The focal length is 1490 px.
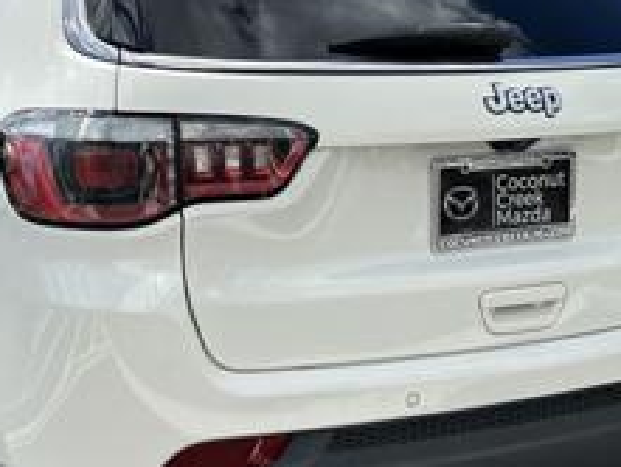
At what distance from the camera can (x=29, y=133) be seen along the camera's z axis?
2824mm

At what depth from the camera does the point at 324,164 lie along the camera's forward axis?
2.89 metres

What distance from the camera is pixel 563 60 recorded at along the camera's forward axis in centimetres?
329

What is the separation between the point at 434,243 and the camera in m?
3.04

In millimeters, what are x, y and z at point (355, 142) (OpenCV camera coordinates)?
(86, -177, 2897)

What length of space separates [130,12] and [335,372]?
807 millimetres

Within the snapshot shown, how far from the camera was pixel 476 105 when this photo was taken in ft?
9.99

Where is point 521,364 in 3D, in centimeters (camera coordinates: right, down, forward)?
(44, 27, 313)

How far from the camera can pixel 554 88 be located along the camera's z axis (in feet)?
10.5

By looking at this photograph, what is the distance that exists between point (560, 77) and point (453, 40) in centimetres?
26

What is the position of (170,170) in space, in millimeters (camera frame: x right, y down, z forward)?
(-261, -117, 2757)

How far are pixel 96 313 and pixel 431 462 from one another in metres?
0.76

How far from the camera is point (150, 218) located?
2754 mm

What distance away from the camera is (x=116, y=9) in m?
2.89

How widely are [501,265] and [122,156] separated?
0.86 meters

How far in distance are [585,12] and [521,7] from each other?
0.66 feet

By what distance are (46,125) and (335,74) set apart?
0.57 m

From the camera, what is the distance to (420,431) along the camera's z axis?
3.03 m
